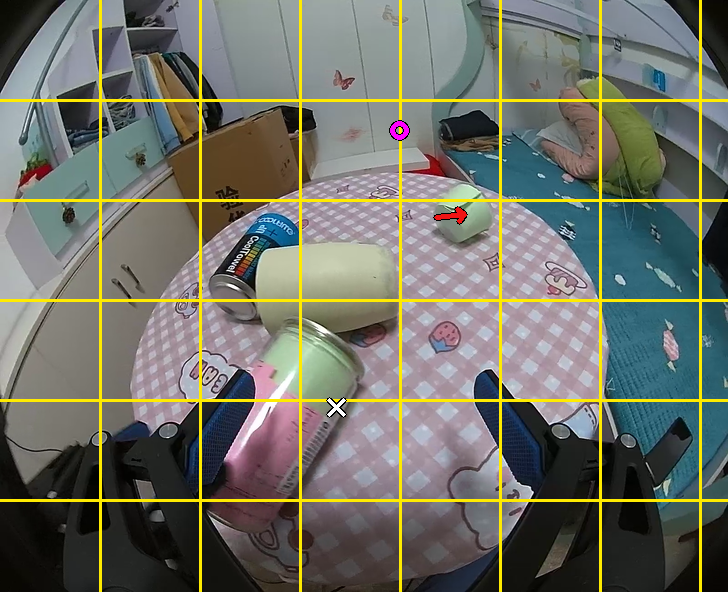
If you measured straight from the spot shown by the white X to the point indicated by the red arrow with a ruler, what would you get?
0.228 m
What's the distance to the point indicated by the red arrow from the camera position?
0.276 m
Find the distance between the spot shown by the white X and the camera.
0.160 m
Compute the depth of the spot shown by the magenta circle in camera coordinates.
1.486 m
